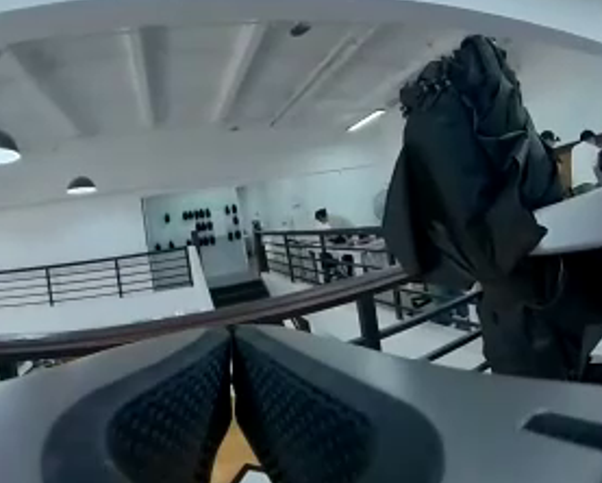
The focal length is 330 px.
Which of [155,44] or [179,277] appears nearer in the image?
[155,44]

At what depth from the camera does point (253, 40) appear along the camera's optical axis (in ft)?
12.302

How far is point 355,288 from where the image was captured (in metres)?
1.315

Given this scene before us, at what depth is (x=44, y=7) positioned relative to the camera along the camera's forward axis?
77.8cm

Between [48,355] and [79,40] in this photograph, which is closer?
[48,355]

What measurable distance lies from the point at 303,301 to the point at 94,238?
6.504 meters

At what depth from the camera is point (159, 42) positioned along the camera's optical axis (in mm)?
3402

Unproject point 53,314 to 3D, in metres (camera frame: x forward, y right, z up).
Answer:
(5.667, -4.994, -1.772)

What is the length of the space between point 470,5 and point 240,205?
6.611m

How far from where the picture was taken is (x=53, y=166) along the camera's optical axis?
527.0 centimetres

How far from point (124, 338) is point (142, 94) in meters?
4.919

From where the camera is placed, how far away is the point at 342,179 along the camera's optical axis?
25.743 feet

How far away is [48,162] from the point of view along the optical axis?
5217mm

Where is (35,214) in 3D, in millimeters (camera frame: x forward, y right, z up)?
(5474, -5503, 346)

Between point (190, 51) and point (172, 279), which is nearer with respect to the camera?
point (190, 51)

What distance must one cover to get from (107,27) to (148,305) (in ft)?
21.274

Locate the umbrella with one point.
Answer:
[470, 188]

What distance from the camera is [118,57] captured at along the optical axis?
130.90 inches
